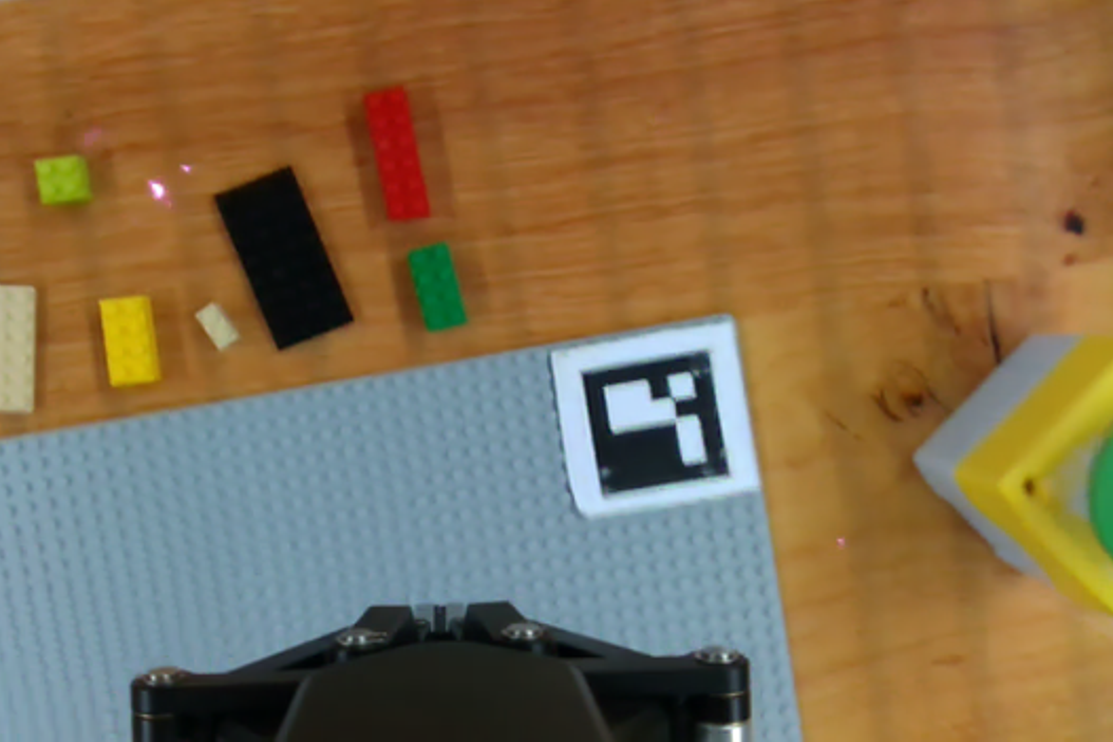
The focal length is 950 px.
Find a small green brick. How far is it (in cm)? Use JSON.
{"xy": [431, 258], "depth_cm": 36.1}
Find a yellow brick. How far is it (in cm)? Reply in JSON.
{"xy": [127, 311], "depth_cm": 36.1}
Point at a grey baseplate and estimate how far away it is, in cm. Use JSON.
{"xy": [193, 533], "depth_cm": 37.5}
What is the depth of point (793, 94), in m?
0.363
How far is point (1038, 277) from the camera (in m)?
0.367
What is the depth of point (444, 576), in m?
0.375
